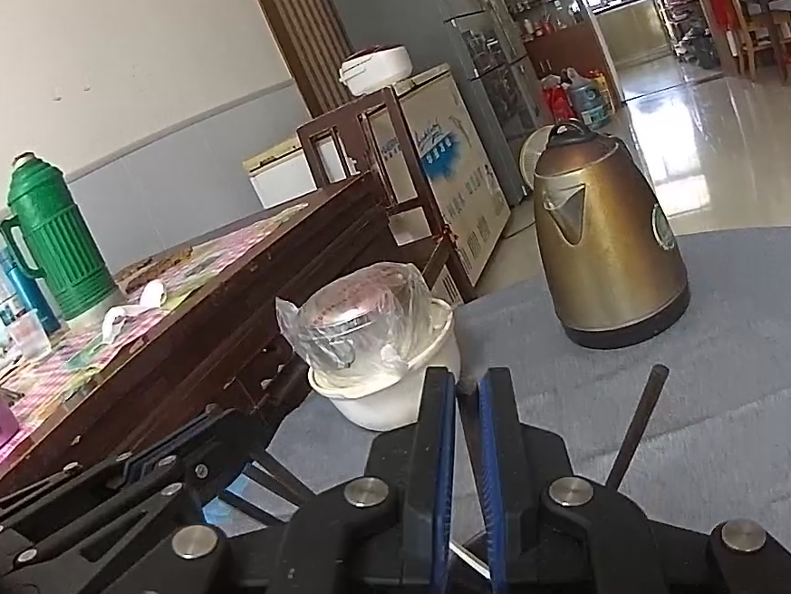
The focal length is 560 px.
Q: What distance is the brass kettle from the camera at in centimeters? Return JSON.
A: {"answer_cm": 53.7}
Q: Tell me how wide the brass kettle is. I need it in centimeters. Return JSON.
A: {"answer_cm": 13.5}
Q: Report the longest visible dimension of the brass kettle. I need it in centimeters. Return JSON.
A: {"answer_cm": 23.8}
